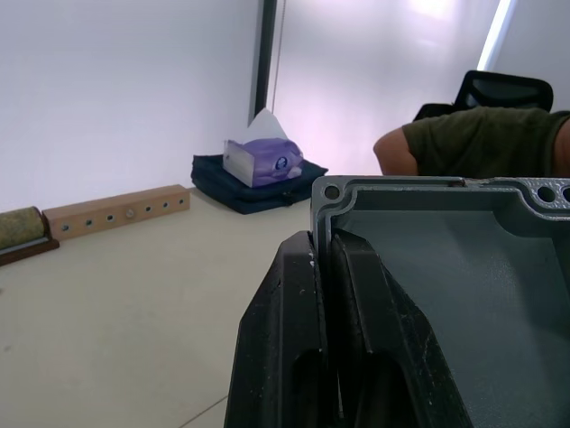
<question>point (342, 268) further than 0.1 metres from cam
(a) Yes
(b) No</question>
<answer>(b) No</answer>
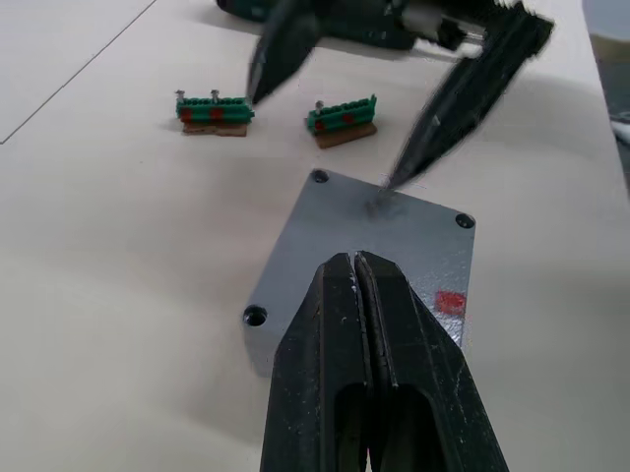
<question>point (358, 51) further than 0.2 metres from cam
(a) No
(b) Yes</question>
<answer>(b) Yes</answer>
